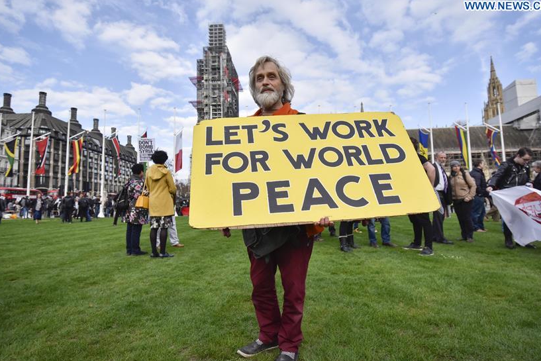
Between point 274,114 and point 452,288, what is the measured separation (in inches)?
133

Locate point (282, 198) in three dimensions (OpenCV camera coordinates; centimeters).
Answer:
(9, 13, 227)

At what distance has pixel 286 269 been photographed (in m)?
2.50

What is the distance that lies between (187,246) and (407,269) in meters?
5.52

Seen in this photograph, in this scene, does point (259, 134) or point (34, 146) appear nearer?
point (259, 134)

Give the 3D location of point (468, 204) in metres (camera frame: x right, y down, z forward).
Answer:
(5.15, 0.62, 7.95)

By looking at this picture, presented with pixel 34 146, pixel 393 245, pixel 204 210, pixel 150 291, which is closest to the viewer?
pixel 204 210

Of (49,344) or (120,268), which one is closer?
(49,344)

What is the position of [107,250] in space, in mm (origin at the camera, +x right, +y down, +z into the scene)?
(-4197, 1794, 7843)

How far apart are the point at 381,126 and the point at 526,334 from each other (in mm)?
2272

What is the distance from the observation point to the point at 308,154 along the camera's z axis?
8.37 feet

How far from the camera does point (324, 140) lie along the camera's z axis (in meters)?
2.64

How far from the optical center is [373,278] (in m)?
4.58

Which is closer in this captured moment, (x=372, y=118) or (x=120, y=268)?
(x=372, y=118)

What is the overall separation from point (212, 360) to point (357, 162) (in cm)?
199

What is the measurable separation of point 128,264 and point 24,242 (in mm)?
6182

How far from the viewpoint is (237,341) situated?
2.74m

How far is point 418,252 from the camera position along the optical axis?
6.53 m

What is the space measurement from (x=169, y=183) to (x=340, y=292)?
426 cm

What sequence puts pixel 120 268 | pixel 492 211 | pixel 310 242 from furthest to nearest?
1. pixel 492 211
2. pixel 120 268
3. pixel 310 242

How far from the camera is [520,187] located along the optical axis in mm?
6792

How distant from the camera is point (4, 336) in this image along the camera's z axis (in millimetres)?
2895

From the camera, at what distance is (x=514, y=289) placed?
12.9ft
